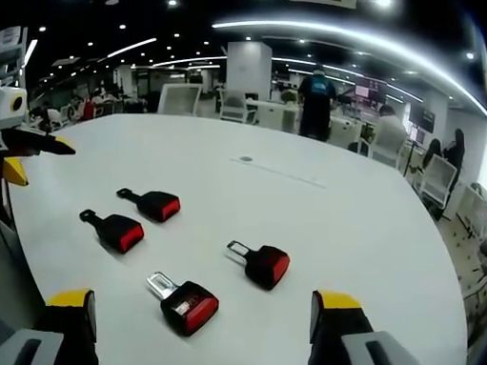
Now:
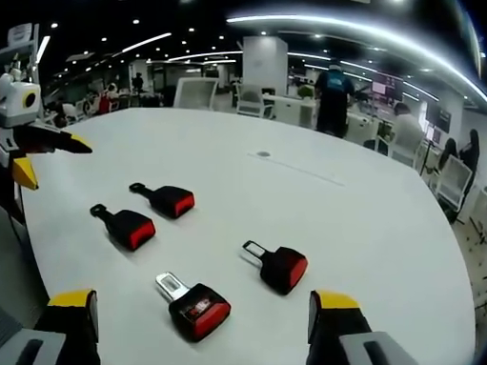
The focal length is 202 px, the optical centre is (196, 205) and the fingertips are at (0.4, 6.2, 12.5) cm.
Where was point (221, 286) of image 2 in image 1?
[208, 283]
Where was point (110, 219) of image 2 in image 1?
[99, 224]
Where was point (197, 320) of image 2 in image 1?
[188, 315]
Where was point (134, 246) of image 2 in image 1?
[125, 248]
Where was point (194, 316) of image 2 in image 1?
[185, 312]
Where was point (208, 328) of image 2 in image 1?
[198, 322]
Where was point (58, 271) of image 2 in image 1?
[50, 274]
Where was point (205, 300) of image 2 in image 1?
[194, 296]
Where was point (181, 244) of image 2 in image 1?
[169, 246]
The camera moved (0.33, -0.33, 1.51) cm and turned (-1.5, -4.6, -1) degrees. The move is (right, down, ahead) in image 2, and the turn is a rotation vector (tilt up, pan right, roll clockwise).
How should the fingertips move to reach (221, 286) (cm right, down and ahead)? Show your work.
Same point in image 1: (208, 283)
Lens distortion: small
With the camera's turn undone = (208, 283) rotated by (1.5, 4.6, 1) degrees = (223, 278)
Shift in y = 278 - 286 = -8 px, too small to triangulate
Depth by eye ≈ 22.2 cm
Right of the camera ≈ 2.9 cm
Down from the camera ≈ 9.5 cm
Offset = (right, down, depth) - fingertips = (2.9, 9.5, 22.2) - (0.4, 6.2, 12.5) = (2.5, 3.3, 9.7) cm
Between the fingers? no
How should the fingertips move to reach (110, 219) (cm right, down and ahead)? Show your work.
Same point in image 1: (99, 224)
Lens distortion: small
With the camera's turn undone = (99, 224) rotated by (1.5, 4.6, 1) degrees = (118, 217)
Shift in x = 118 - 110 = 8 px, too small to triangulate
Depth by eye ≈ 29.0 cm
Right of the camera ≈ -13.3 cm
Down from the camera ≈ 2.2 cm
Offset = (right, down, depth) - fingertips = (-13.3, 2.2, 29.0) - (0.4, 6.2, 12.5) = (-13.7, -4.0, 16.5) cm
Between the fingers? no
